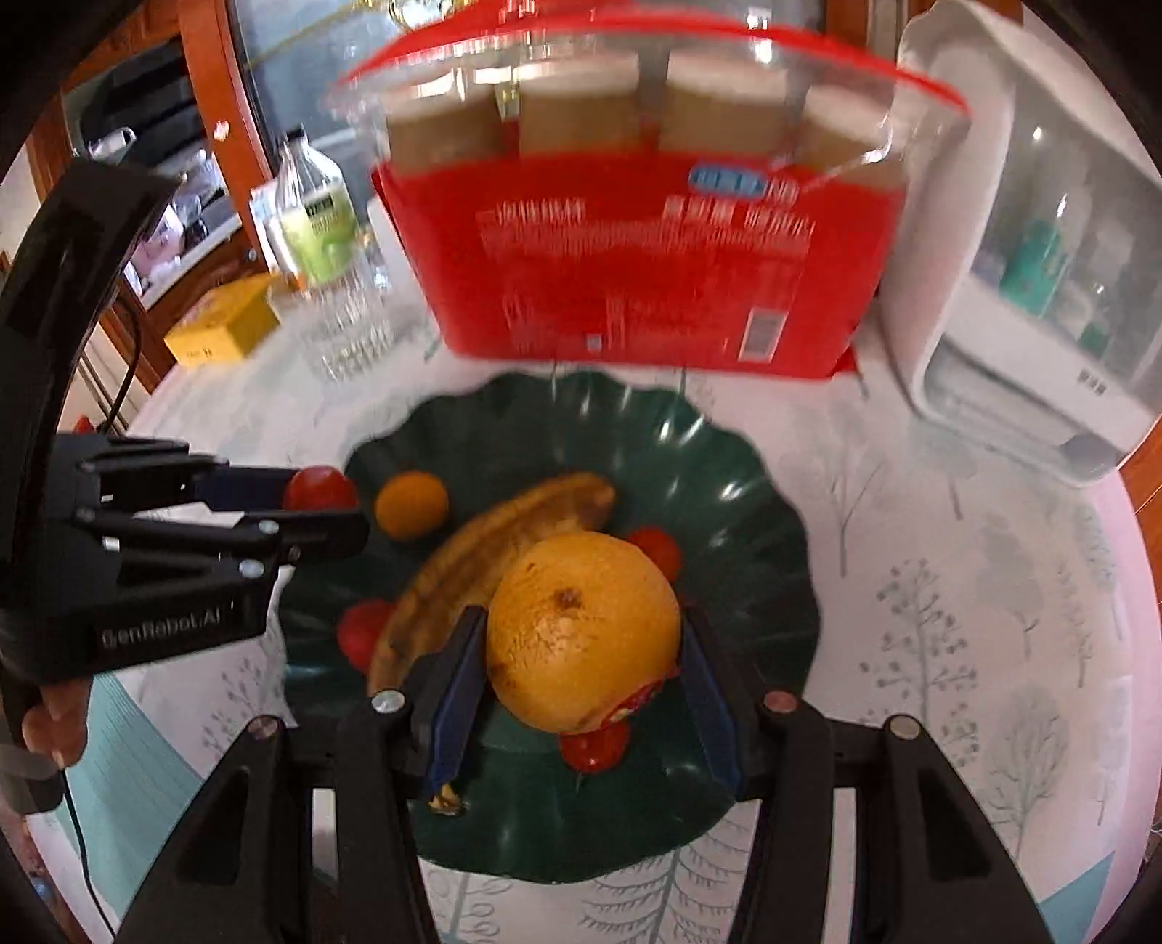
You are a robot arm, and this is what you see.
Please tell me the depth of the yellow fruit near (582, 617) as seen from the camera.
approx. 9.7 cm
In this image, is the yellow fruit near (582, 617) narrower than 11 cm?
yes
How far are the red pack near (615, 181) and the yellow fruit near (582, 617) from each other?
approx. 18.0 cm
